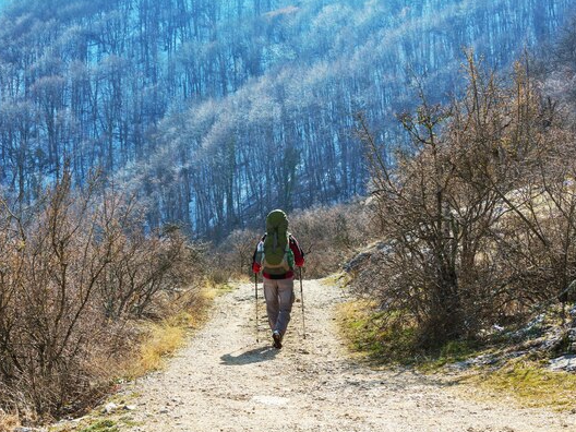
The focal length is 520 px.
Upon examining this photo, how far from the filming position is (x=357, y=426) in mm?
4255

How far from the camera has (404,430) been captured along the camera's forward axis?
4.06m

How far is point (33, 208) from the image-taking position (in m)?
6.91

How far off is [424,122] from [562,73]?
1408 inches

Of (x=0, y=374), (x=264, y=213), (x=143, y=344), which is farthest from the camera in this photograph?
(x=264, y=213)

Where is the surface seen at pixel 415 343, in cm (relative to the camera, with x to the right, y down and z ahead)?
(182, 182, 752)

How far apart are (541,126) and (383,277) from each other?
349cm

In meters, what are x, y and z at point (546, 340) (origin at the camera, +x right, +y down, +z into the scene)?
(2.82, 1.37, 5.77)

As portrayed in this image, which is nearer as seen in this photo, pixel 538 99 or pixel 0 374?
pixel 0 374

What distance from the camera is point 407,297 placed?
7.89 meters

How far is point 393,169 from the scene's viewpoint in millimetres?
8593

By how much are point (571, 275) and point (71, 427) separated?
6.17m

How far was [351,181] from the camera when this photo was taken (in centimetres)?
7275

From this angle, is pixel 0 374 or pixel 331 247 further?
pixel 331 247

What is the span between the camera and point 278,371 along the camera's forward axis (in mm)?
6906

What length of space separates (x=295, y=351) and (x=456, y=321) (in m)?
2.53

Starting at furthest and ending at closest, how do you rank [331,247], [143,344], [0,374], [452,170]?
[331,247]
[143,344]
[452,170]
[0,374]

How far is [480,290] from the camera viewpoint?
24.0 feet

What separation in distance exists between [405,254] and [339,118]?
7369 cm

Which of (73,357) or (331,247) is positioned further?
(331,247)

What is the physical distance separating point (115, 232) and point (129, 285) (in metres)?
3.33

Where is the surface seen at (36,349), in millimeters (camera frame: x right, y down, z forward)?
(-3223, 1713, 6602)

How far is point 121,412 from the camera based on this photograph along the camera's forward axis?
514 centimetres
